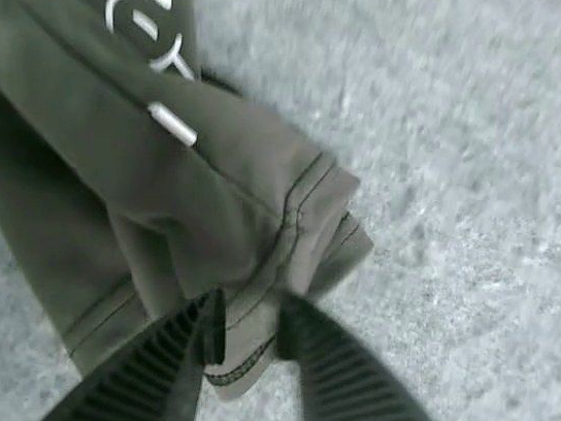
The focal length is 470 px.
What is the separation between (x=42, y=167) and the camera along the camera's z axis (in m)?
0.154

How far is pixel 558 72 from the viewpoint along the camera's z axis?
215 mm

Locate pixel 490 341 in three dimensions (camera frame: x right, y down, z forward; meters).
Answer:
(0.089, 0.055, 0.201)

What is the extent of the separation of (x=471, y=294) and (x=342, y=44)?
121mm

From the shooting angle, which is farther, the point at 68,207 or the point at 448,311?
the point at 448,311

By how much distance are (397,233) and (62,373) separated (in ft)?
0.479

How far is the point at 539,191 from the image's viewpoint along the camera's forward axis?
8.24 inches

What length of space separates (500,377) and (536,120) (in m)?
0.113

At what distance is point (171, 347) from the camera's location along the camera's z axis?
0.100m

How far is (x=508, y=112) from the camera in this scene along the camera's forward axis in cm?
21.1

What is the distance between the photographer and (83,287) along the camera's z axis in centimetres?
15.1

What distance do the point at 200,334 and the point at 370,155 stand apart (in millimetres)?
122

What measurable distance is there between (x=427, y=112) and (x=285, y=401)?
0.136m

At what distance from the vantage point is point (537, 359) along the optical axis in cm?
20.3

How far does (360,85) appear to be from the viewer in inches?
8.05

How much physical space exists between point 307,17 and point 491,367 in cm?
16.9

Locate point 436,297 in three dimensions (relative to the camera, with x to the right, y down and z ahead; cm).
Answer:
(6.6, 3.7, 20.0)

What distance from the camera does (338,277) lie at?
7.48 inches

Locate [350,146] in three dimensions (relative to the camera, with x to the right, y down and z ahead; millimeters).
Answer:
(30, -28, 201)

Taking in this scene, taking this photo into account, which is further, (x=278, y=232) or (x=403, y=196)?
(x=403, y=196)
